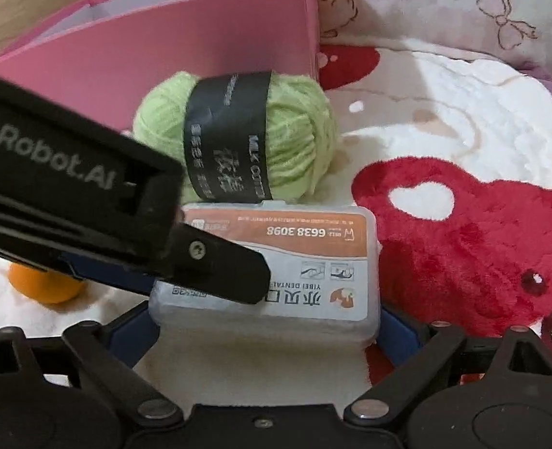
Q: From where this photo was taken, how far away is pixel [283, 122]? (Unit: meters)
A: I'd estimate 0.170 m.
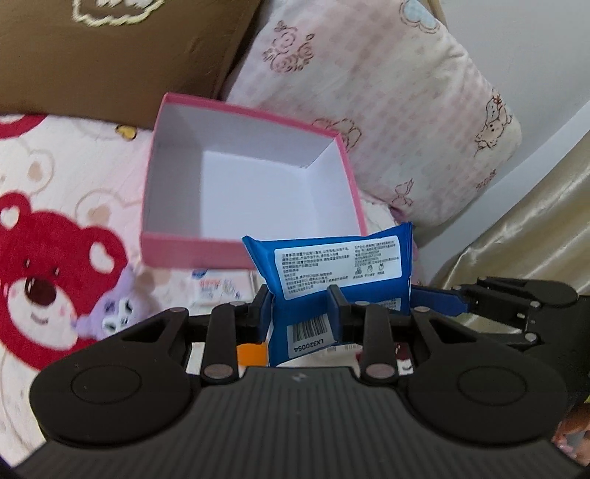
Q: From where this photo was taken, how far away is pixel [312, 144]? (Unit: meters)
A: I'd estimate 0.454 m.
